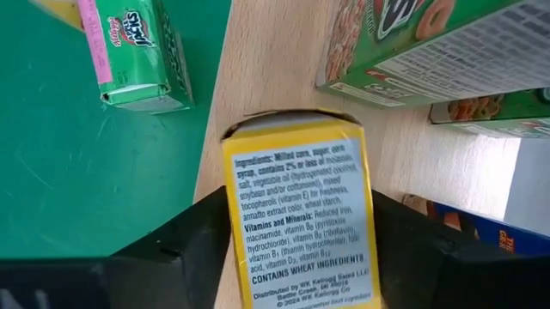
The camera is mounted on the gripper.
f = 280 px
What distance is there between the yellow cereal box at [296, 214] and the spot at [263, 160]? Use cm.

1.8 centimetres

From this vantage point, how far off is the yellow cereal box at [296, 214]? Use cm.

7.9 centimetres

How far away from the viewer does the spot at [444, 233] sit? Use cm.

6.8 centimetres

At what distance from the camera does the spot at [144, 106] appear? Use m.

0.187 metres

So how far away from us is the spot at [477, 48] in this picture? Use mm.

65 millimetres

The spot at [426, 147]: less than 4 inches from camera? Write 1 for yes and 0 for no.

0

